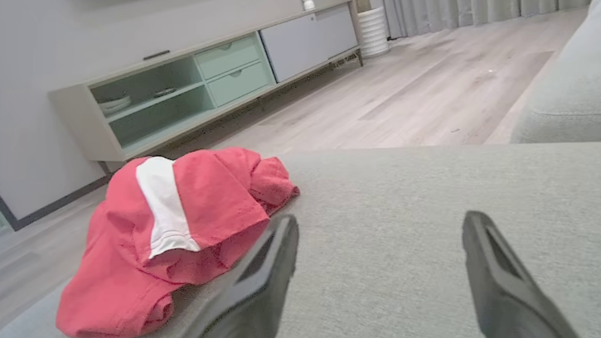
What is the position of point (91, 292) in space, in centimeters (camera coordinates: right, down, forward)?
(-16.6, 10.1, 35.6)

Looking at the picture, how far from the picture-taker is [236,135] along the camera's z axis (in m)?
2.42

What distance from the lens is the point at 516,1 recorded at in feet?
10.66

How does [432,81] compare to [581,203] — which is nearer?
[581,203]

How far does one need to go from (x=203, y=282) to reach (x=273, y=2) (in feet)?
9.86

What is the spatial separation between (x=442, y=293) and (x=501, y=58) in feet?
7.76

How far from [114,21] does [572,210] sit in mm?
2460

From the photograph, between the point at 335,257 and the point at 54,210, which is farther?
the point at 54,210

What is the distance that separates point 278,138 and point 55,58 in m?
1.08

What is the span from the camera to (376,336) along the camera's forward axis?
0.23 m

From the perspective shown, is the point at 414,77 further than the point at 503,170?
Yes

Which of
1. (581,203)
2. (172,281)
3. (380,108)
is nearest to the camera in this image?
(581,203)

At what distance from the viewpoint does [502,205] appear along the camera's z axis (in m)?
0.30

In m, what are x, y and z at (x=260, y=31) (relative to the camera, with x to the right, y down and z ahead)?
(-0.218, -0.796, 2.490)

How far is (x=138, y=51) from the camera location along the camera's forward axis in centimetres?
239.6

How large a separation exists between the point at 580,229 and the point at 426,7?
4.00m

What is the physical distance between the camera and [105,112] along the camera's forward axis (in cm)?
202.4

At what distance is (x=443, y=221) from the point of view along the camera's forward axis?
30.6 centimetres

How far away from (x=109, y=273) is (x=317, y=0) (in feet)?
11.01

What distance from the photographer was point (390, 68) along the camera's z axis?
287.2 cm

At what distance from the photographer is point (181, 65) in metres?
2.30

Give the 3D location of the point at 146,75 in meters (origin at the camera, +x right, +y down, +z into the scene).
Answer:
(-0.743, -0.455, 2.200)

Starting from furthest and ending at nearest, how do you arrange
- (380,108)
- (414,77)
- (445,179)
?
(414,77), (380,108), (445,179)
